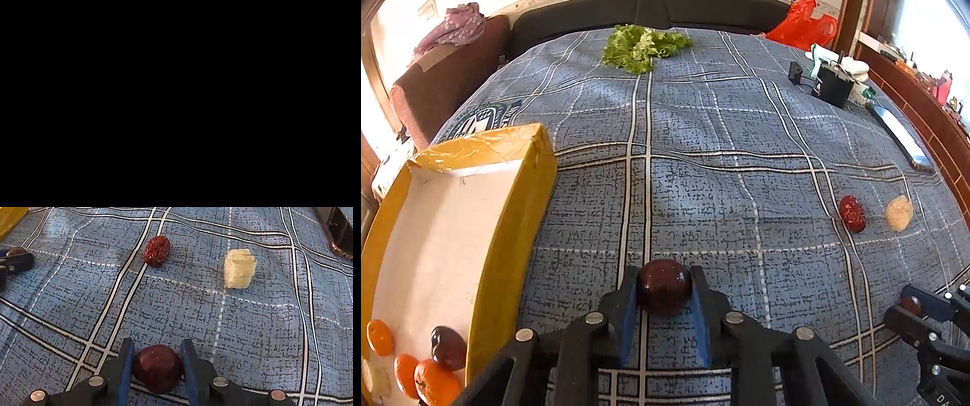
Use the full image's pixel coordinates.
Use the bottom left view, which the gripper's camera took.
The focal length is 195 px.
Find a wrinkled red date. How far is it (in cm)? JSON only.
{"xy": [157, 251], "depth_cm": 15.8}
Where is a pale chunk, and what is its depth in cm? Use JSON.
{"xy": [240, 268], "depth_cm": 13.2}
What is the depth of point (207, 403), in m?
0.07
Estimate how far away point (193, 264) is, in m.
0.16
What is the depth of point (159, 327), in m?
0.14
